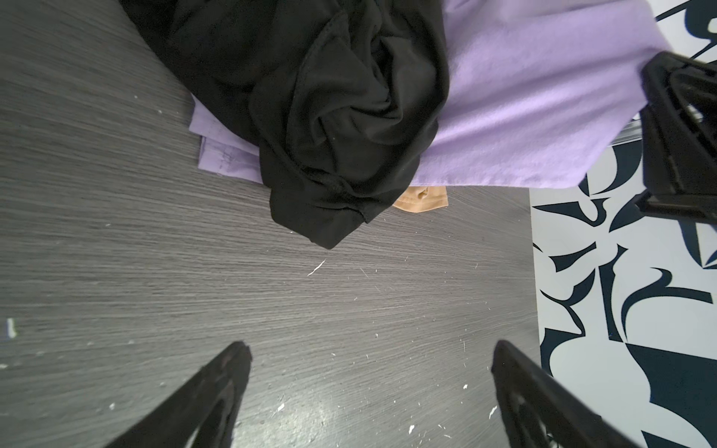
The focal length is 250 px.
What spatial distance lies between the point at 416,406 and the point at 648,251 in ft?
2.22

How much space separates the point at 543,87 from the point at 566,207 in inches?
28.51

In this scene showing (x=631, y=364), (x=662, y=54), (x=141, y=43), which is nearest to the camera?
(x=662, y=54)

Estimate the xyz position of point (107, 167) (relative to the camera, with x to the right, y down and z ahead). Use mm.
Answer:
(-172, -29, 166)

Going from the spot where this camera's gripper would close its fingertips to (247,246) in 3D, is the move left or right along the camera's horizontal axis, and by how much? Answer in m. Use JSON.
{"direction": "left", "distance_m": 0.103}

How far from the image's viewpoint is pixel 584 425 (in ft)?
0.20

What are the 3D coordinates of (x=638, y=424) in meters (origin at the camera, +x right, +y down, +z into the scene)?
(0.610, 0.441, 0.560)

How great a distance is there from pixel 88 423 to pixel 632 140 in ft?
3.39

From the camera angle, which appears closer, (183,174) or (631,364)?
(183,174)

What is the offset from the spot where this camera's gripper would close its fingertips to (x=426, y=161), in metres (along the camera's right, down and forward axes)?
(0.050, -0.092, 0.111)

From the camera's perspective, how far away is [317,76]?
0.16m

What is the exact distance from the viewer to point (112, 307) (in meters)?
0.16

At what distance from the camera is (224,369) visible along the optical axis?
0.07 m

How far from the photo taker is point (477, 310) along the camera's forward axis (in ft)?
1.53

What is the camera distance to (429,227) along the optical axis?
0.40 m

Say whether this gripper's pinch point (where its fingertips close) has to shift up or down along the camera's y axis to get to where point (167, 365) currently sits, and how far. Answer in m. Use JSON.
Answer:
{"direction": "down", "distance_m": 0.048}

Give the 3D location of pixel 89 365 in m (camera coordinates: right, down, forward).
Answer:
(-0.168, 0.086, 0.152)

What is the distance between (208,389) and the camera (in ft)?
0.22

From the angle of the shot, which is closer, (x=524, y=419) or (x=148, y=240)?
(x=524, y=419)

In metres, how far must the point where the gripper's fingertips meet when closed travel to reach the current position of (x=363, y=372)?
0.22

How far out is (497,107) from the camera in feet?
0.59

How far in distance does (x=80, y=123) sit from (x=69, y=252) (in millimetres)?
77

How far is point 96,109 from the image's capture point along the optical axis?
166mm

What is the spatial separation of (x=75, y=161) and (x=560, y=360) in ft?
3.18

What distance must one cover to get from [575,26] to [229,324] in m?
0.32

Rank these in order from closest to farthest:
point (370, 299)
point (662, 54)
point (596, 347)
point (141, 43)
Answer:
1. point (662, 54)
2. point (141, 43)
3. point (370, 299)
4. point (596, 347)

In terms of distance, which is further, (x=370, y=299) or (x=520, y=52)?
(x=370, y=299)
